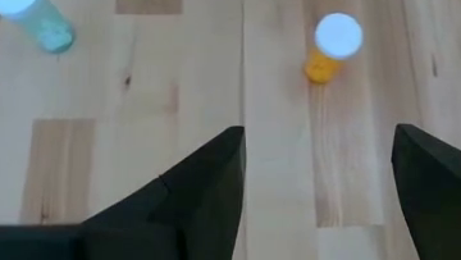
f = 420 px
Would choosing the white-capped green bottle at pixel (18, 1) be an error if the request was for whichever of the white-capped green bottle at pixel (18, 1) and the small orange bottle at pixel (337, 36) is further right in the image?
=> Yes.
With pixel x growing to the right, is the x of the white-capped green bottle at pixel (18, 1) minus the x of the small orange bottle at pixel (337, 36) positive or negative?
=> Negative.
